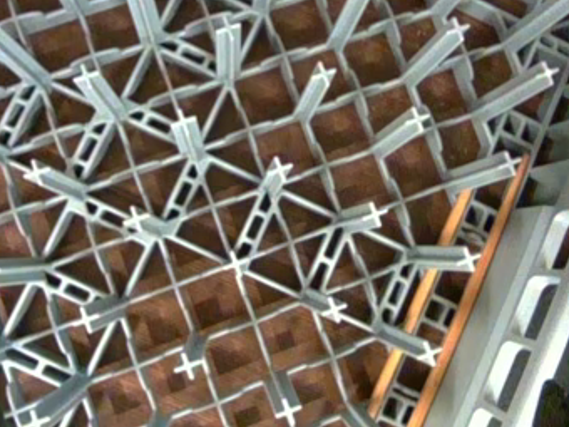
(1) If I drew a straight line from the rack floor at pixel (156, 220) to the point at (318, 32), how long would it be? Roughly is fine.
Solution: 165 mm
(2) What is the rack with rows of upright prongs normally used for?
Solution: Holding dishes
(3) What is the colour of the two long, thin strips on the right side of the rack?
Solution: Orange
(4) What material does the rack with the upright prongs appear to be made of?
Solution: Plastic
(5) Depth estimate for the point at (462, 396), please. Roughly is fine.
Solution: 316 mm
